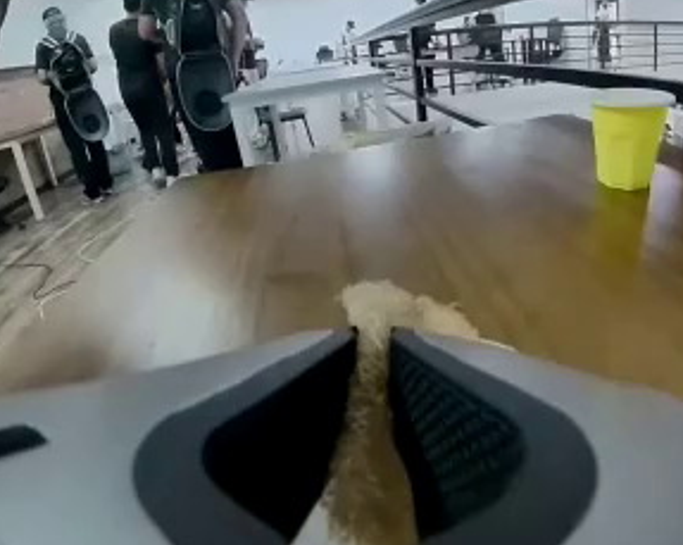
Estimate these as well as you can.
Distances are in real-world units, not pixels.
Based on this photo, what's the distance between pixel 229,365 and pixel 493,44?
4.85 metres

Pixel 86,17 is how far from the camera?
3.38 metres

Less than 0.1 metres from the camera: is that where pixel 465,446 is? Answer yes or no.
yes

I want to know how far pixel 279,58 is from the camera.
4.07 metres

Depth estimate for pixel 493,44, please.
3.56 metres

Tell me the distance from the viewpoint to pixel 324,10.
3.68 metres

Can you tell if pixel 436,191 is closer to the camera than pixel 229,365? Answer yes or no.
no

